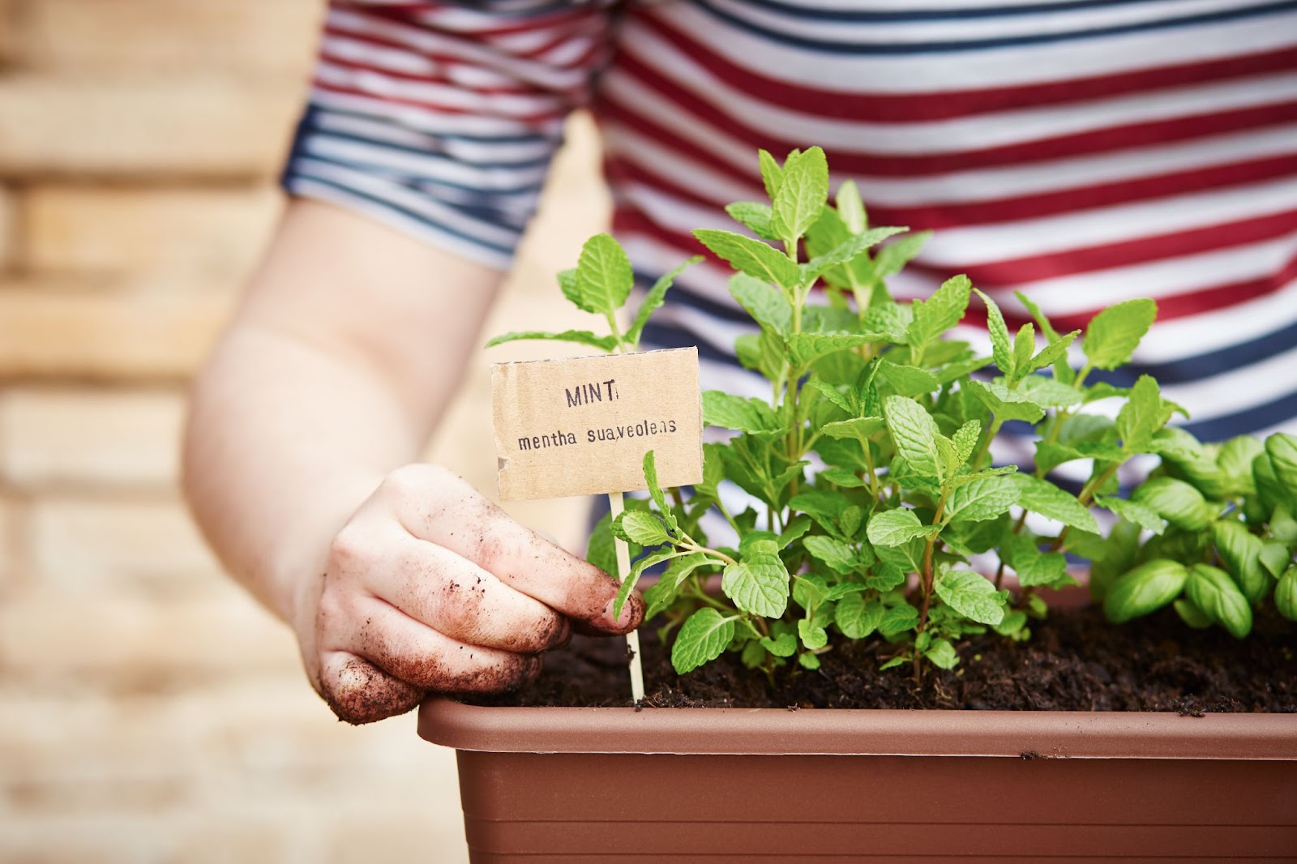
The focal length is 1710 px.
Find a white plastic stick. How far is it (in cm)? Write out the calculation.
Pixel: (622, 578)
Opposite edges: (614, 492), (639, 699)
Apparent size = sqrt((639 - 614)**2 + (699 - 492)**2) = 209 px
Real size ~ 6.2 cm
Depth = focal length * real size / apparent size = 1710 * 6.2 / 209 = 50.7 cm
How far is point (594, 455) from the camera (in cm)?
49.8
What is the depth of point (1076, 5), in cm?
63.2
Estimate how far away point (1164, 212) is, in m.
0.653
